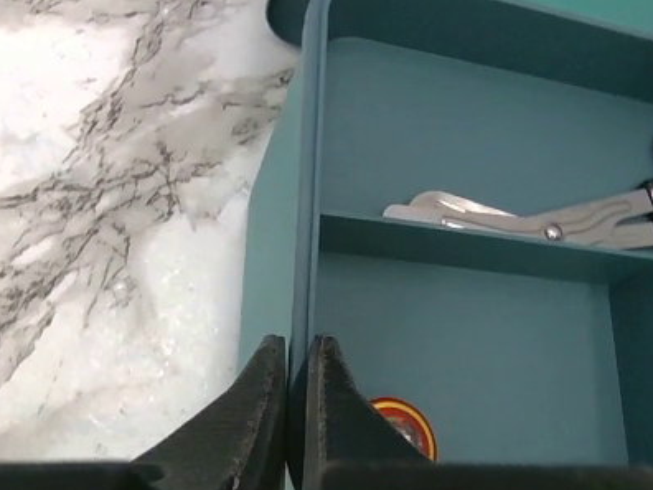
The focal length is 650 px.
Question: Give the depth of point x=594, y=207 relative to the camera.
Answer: 21.5 cm

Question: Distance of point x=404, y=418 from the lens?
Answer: 16.6 cm

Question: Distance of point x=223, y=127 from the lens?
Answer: 30.3 cm

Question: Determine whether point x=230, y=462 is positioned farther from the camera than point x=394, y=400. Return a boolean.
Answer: false

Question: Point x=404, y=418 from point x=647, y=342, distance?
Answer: 8.3 cm

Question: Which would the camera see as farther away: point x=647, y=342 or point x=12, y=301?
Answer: point x=12, y=301

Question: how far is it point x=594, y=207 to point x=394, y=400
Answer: 10.0 cm

